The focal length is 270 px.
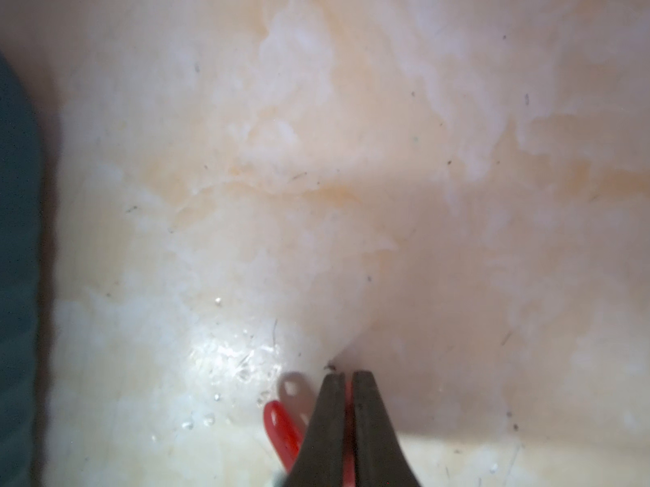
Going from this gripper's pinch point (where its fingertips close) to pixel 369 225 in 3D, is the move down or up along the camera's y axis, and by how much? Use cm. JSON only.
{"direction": "up", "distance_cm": 5.6}

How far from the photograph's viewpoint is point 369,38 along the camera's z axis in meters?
0.088

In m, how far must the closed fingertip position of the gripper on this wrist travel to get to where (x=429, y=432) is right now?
0.032

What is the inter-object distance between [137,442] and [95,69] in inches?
4.94

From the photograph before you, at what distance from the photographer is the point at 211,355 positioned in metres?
0.103

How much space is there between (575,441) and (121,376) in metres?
0.170

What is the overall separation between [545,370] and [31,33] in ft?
0.676

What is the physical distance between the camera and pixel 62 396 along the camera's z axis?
110 millimetres

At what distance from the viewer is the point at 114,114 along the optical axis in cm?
9.7

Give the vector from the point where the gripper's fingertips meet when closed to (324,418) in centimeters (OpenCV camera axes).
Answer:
(-1.1, -0.7, -2.1)

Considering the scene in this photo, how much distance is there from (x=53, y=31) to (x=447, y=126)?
0.438ft

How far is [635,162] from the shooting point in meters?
0.084

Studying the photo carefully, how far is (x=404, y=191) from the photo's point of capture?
0.301 feet

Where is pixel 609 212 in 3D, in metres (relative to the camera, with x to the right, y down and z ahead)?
(0.097, -0.010, 0.086)

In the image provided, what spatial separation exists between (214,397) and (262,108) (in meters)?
0.098

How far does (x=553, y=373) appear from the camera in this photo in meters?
0.093

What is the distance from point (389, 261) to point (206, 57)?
0.088m

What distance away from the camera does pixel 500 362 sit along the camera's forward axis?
0.094 metres

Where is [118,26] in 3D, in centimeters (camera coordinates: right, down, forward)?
(-6.7, -6.6, 9.4)

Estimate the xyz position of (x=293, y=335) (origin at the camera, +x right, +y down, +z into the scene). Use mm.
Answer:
(-11, 31, 100)

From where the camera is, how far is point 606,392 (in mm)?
92

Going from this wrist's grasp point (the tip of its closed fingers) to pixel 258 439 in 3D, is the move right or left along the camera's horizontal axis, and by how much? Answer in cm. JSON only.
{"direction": "left", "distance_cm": 3.6}
